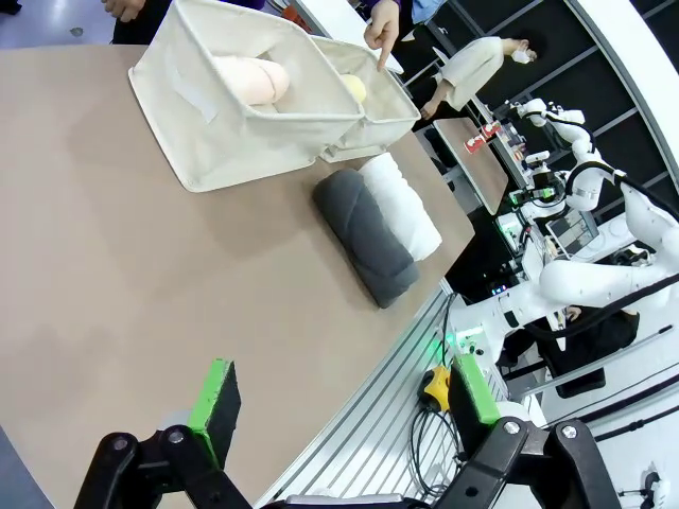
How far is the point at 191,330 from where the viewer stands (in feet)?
1.185

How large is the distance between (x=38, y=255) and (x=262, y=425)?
27.7 cm

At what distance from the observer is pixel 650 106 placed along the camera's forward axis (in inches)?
111.71

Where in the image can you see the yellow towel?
(355, 87)

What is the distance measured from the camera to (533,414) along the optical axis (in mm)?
1132

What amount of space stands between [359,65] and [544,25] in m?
4.156

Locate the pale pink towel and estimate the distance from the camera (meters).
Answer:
(253,80), 0.522 meters

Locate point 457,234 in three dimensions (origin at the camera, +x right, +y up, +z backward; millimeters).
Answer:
(322, 70, -1005)

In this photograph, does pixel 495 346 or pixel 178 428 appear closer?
pixel 178 428

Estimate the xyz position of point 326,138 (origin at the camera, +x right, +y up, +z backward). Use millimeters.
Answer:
(-19, 189, -573)

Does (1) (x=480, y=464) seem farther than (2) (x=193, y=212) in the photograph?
No

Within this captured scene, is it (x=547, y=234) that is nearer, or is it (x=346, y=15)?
(x=346, y=15)

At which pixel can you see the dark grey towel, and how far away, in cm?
(368, 237), 56.5 cm

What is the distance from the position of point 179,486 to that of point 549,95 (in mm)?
4742

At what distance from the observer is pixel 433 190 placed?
1.019m

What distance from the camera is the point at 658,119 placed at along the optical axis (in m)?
2.814

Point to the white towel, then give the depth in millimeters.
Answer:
[403,205], 684 millimeters

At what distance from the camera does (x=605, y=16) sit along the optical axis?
9.216ft

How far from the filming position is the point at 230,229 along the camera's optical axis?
1.500 feet

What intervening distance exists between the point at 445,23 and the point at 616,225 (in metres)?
3.239

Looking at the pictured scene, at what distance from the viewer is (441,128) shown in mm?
1911
